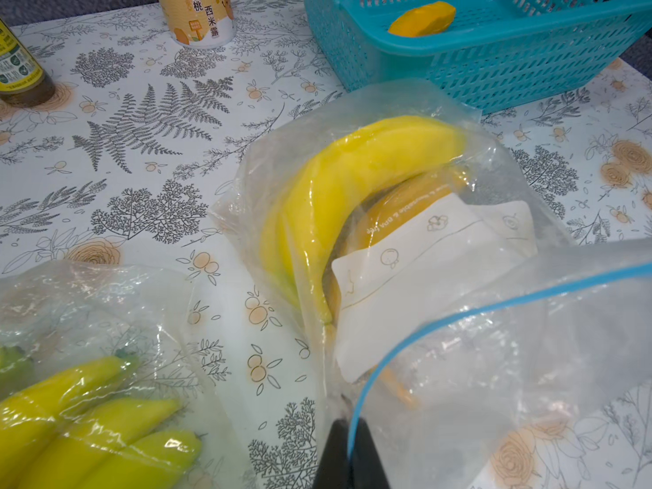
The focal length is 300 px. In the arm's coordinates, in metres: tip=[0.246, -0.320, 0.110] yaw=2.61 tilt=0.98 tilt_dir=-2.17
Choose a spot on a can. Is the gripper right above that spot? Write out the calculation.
Can: at (200, 21)
Going straight down, the gripper lands at: (345, 432)
Gap right in the picture ≈ -0.145 m
Gap up in the picture ≈ 0.359 m
Picture right, in the arm's axes = (cos(yaw), sin(yaw)) = (cos(2.61), sin(2.61)) = (-0.862, 0.507)
Picture up, in the arm's axes = (-sin(yaw), cos(yaw)) = (-0.507, -0.862)
Move = gap right × picture right + gap up × picture up = -0.145 × (-0.862, 0.507) + 0.359 × (-0.507, -0.862) = (-0.057, -0.383) m
Goal = tip + move = (0.246, -0.320) + (-0.057, -0.383) = (0.189, -0.703) m
Length of the move = √((-0.057)² + (-0.383)²) = 0.387 m
Lined up (within 0.02 m)? 0.387 ≥ 0.02, so no
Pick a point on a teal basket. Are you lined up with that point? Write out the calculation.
Teal basket: at (515, 52)
Going straight down, the gripper lands at: (345, 432)
Gap right in the picture ≈ 0.139 m
Gap up in the picture ≈ 0.251 m
Picture right, in the arm's axes = (cos(yaw), sin(yaw)) = (cos(2.61), sin(2.61)) = (-0.862, 0.507)
Picture up, in the arm's axes = (-sin(yaw), cos(yaw)) = (-0.507, -0.862)
Move = gap right × picture right + gap up × picture up = 0.139 × (-0.862, 0.507) + 0.251 × (-0.507, -0.862) = (-0.247, -0.146) m
Goal = tip + move = (0.246, -0.320) + (-0.247, -0.146) = (-0.001, -0.466) m
Length of the move = √((-0.247)² + (-0.146)²) = 0.287 m
Lined up (within 0.02 m)? 0.287 ≥ 0.02, so no
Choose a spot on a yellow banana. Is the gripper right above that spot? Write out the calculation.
Yellow banana: at (8, 430)
Going straight down, the gripper lands at: (345, 432)
Gap right in the picture ≈ -0.138 m
Gap up in the picture ≈ 0.001 m
Picture right, in the arm's axes = (cos(yaw), sin(yaw)) = (cos(2.61), sin(2.61)) = (-0.862, 0.507)
Picture up, in the arm's axes = (-sin(yaw), cos(yaw)) = (-0.507, -0.862)
Move = gap right × picture right + gap up × picture up = -0.138 × (-0.862, 0.507) + 0.001 × (-0.507, -0.862) = (0.118, -0.071) m
Goal = tip + move = (0.246, -0.320) + (0.118, -0.071) = (0.364, -0.391) m
Length of the move = √(0.118² + (-0.071)²) = 0.138 m
Lined up (within 0.02 m)? 0.138 ≥ 0.02, so no
